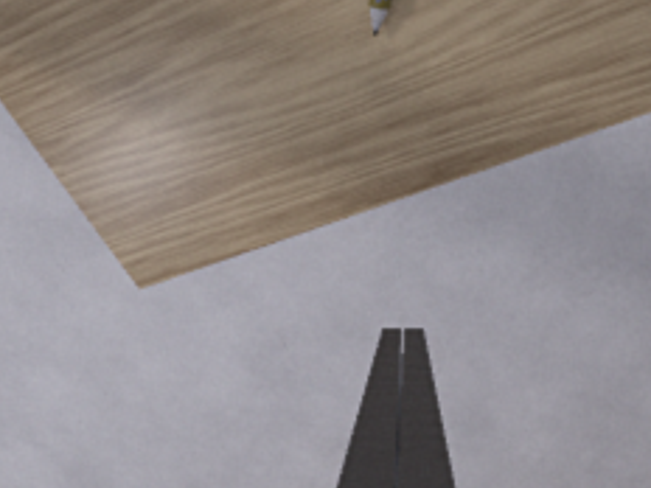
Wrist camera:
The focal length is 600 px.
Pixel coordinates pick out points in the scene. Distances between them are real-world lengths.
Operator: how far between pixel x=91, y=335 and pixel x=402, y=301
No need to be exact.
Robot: 227 mm.
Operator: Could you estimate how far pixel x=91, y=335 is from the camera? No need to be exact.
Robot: 469 mm.
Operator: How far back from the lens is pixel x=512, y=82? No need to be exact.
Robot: 315 mm.
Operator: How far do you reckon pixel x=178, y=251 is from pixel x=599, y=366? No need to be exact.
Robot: 303 mm.
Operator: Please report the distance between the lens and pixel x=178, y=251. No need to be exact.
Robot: 415 mm.
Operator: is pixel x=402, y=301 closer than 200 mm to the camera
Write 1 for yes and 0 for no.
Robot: 0
